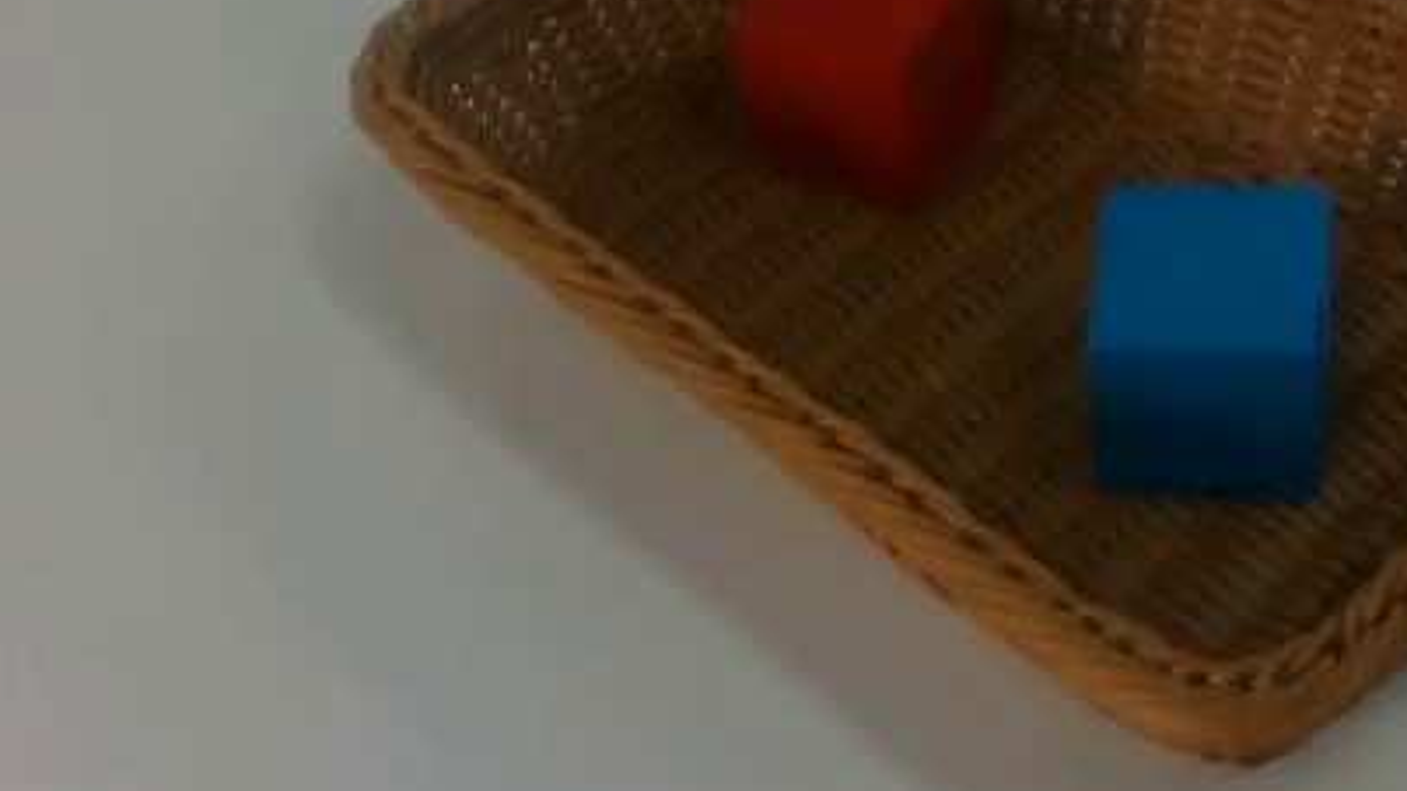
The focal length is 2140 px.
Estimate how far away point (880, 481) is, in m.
0.428
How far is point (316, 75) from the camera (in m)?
0.616
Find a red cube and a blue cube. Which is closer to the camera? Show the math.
Red cube: at (866, 40), depth ≈ 51.6 cm
Blue cube: at (1216, 271), depth ≈ 45.7 cm
Depths: 45.7 < 51.6
Closer: blue cube
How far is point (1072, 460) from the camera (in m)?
0.494
